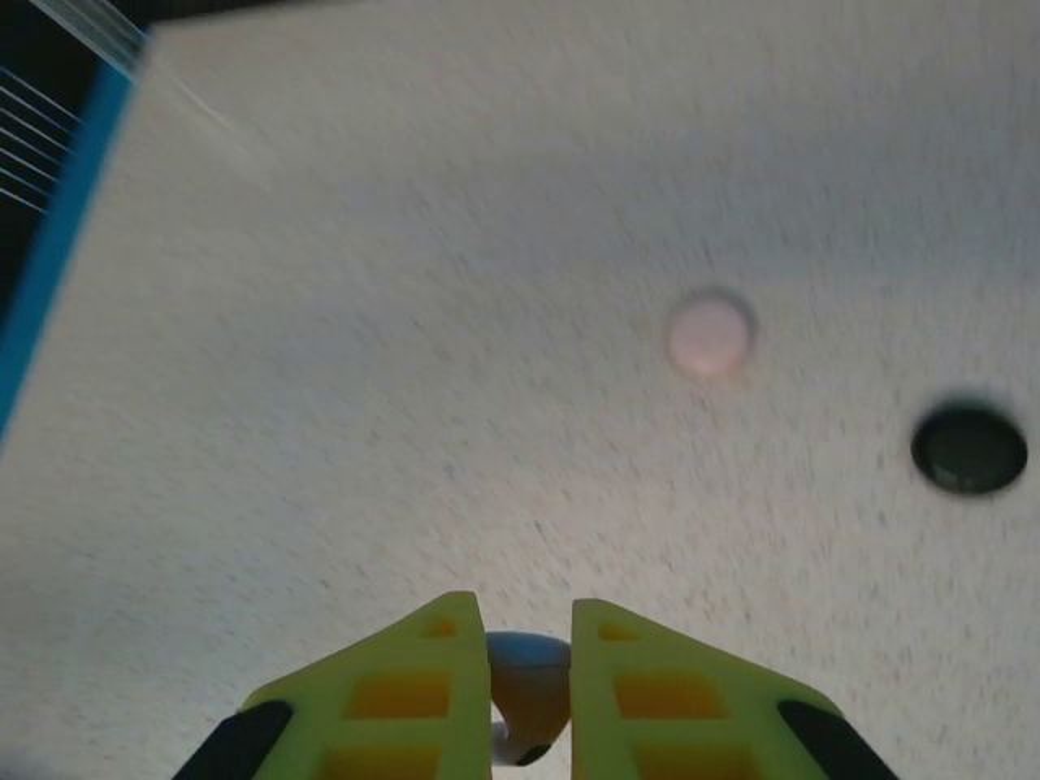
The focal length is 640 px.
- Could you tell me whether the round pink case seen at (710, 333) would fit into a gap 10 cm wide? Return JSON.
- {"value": true}
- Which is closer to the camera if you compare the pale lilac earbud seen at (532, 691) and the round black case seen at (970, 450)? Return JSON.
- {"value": "pale lilac earbud"}
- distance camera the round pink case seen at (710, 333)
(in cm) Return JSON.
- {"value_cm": 36.9}
